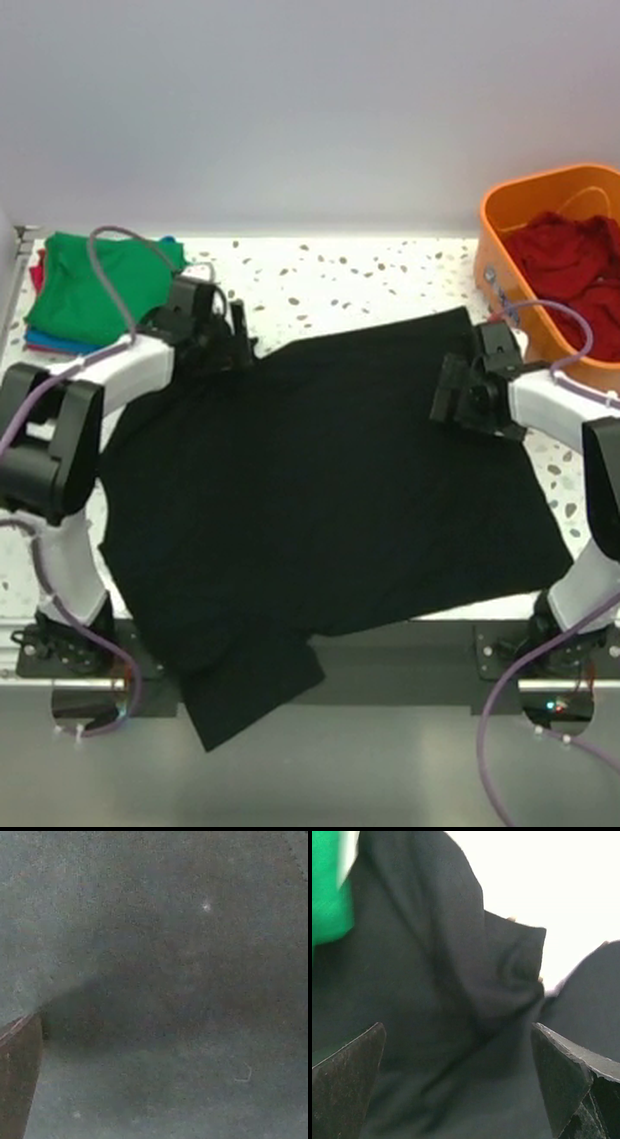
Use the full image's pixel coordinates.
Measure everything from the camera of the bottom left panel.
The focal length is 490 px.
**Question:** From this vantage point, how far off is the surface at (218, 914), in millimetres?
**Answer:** 133 mm

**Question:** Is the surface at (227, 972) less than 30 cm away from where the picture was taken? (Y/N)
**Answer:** Y

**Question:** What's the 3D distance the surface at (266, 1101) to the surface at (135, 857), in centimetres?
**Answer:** 8.6 cm

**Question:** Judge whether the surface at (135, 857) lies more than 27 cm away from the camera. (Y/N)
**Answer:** N

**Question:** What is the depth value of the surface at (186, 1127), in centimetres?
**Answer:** 16.3 cm

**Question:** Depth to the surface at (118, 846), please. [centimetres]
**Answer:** 13.0 cm

